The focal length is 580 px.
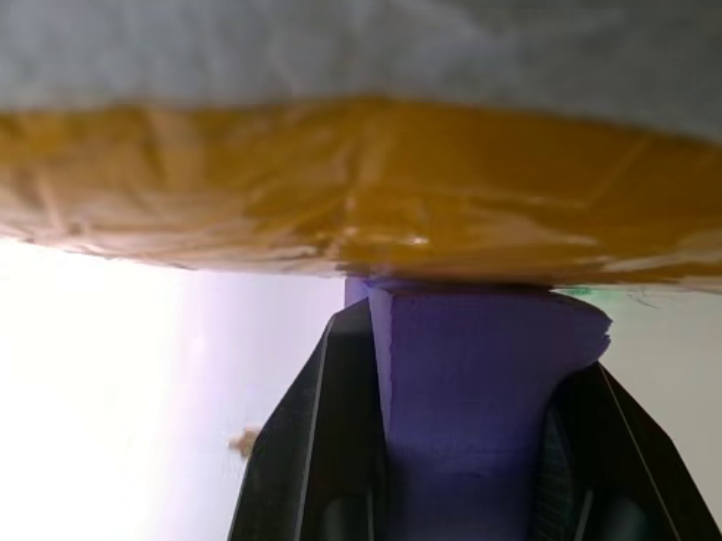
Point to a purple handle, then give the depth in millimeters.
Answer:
(462, 428), 68 millimeters

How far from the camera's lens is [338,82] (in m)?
0.049

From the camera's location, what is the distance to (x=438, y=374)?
2.57 inches

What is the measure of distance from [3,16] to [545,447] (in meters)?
0.070

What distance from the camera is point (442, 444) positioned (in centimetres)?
6.8

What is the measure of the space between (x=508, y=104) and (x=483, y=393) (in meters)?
0.034

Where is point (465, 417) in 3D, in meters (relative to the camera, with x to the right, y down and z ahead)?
(0.012, 0.017, 0.068)

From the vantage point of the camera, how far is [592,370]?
0.072 metres

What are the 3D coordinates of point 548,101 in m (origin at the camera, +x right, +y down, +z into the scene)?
(0.016, -0.014, 0.048)

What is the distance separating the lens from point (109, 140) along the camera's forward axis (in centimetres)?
5.6

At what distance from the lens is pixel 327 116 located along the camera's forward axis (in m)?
0.052

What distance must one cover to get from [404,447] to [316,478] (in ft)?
0.041

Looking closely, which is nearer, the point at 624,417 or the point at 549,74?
the point at 549,74

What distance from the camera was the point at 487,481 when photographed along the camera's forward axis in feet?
0.230

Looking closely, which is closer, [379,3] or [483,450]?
[379,3]

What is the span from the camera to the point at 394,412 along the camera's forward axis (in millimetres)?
66

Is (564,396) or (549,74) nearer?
(549,74)

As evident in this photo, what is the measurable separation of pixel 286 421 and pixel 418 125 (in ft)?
0.119
